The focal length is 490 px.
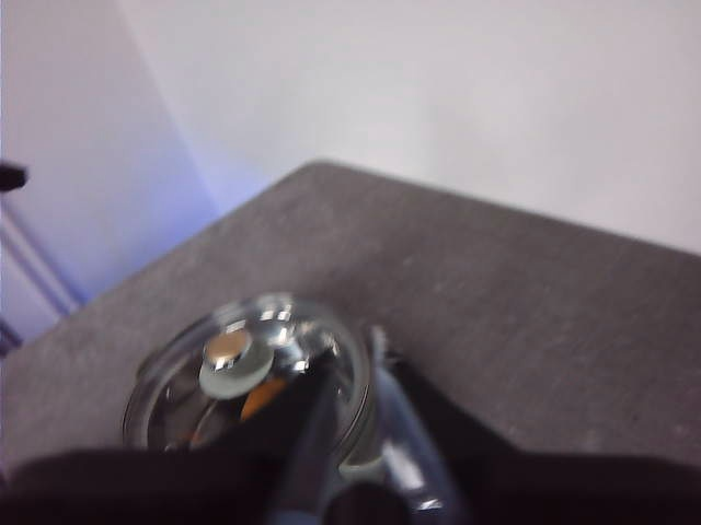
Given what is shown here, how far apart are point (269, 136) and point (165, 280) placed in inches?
18.18

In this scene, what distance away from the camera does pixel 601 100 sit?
62.4 centimetres

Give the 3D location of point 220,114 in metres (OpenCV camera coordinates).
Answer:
(-0.347, -0.369, 1.242)

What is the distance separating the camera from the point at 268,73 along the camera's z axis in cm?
101.4

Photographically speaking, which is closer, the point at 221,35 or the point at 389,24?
the point at 389,24

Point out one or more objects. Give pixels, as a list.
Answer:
- potato (261,397)

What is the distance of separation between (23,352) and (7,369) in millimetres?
33

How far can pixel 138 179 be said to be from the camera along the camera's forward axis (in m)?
1.31

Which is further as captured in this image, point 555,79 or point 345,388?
point 555,79

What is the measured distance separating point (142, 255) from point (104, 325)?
0.65 metres

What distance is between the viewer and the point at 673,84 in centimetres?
55.9

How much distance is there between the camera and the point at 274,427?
0.09 m

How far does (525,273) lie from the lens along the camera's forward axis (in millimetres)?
699

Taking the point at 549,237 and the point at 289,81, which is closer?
the point at 549,237

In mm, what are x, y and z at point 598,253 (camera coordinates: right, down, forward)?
(339, -11, 703)

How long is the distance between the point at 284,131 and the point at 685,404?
0.90 metres

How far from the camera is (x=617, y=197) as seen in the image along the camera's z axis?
27.28 inches

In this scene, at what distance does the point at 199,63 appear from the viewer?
1147 millimetres
